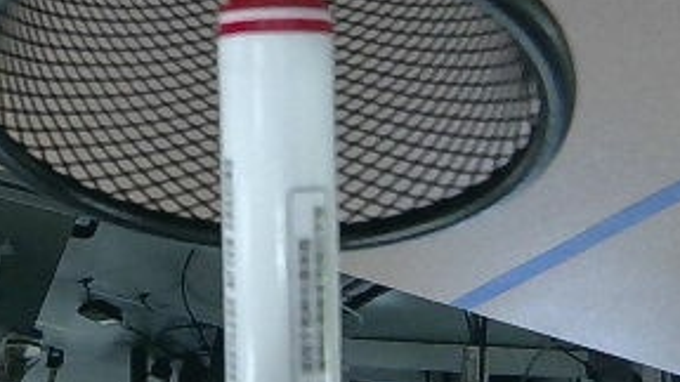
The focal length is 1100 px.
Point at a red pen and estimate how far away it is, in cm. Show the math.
Pixel: (279, 298)
Edges: (222, 300), (338, 297)
Size in pixels = √((338 - 222)² + (300 - 297)²) = 116 px
Real size ≈ 1.5 cm
Distance = focal length · real size / size in pixels = 1100 · 1.5 / 116 = 14.2 cm
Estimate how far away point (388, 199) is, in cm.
20.3
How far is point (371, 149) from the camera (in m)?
0.205
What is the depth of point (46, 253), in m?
1.777
